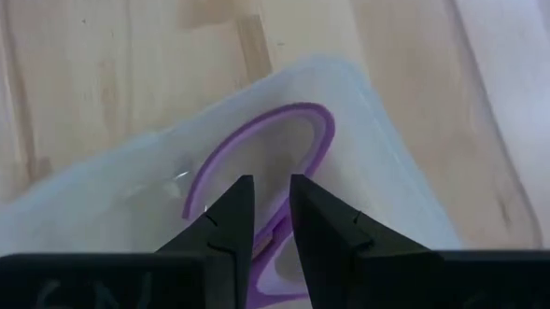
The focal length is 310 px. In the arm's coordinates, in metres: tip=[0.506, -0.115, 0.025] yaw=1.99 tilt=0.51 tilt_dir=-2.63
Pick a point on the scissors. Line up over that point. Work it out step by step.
Scissors: pixel (265, 150)
Where the gripper would land: (274, 190)
Gap right in the image ~ -0.003 m
Gap up in the image ~ 0.017 m
Image right, in the arm's axes = (cos(yaw), sin(yaw)) = (cos(1.99), sin(1.99)) = (-0.407, 0.913)
Image up, in the arm's axes = (-sin(yaw), cos(yaw)) = (-0.913, -0.407)
Move = gap right * image right + gap up * image up = -0.003 * (-0.407, 0.913) + 0.017 * (-0.913, -0.407) = (-0.014, -0.010) m
New position = tip + move = (0.506, -0.115) + (-0.014, -0.010) = (0.492, -0.125) m
Length of the move = sqrt((-0.014)**2 + (-0.010)**2) = 0.017 m
Already lined up (within 0.02 m)? 0.017 < 0.02, so yes
